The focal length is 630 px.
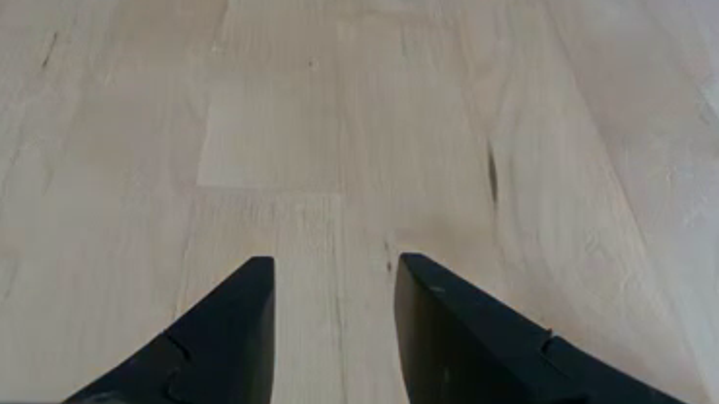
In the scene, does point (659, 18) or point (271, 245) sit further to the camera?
point (659, 18)

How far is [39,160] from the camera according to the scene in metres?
0.194

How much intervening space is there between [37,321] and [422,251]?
110mm

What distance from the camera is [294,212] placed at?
0.638 feet

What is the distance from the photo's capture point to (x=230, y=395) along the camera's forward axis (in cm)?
6.5

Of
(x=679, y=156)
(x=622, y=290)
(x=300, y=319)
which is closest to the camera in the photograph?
(x=300, y=319)

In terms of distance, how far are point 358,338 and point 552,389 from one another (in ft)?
0.354

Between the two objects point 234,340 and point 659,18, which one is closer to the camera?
point 234,340

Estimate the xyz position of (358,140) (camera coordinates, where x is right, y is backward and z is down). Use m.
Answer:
(-0.001, -0.219, -0.021)

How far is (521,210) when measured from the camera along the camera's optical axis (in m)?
0.207

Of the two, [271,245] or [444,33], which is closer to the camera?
[271,245]

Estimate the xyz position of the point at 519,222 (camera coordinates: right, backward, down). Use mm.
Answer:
(49, -203, 6)

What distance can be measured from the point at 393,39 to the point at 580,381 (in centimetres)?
21.0

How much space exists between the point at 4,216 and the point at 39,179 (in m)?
0.017

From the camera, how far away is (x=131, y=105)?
216mm

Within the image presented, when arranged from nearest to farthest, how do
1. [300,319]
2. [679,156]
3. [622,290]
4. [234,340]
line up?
[234,340] → [300,319] → [622,290] → [679,156]

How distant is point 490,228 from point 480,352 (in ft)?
0.428

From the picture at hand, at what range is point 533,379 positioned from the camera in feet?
0.219

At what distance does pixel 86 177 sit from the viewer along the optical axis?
7.56 inches

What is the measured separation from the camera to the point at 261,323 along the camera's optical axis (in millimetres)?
83

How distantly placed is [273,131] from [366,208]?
0.147 ft

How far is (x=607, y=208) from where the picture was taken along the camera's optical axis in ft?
0.694

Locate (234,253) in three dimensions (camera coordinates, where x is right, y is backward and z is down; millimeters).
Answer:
(-37, -182, 15)
